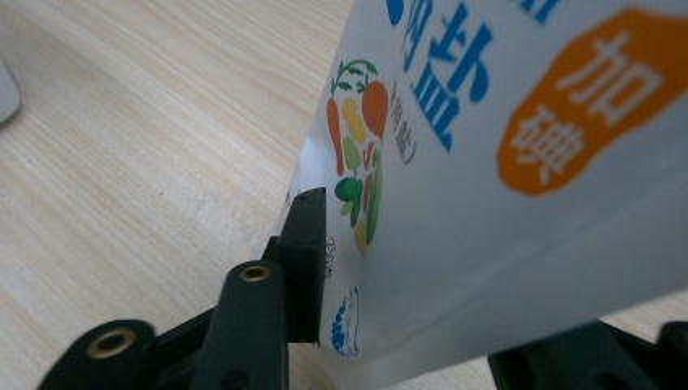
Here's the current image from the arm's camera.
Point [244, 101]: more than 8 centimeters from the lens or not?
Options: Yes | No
Yes
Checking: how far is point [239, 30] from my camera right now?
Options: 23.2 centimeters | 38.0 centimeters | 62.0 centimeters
23.2 centimeters
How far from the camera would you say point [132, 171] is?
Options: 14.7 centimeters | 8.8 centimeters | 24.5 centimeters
14.7 centimeters
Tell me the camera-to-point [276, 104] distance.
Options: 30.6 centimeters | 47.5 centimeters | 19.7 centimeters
19.7 centimeters
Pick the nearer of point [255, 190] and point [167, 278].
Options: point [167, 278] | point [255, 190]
point [167, 278]
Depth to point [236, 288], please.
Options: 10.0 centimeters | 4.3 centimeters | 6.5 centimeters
6.5 centimeters
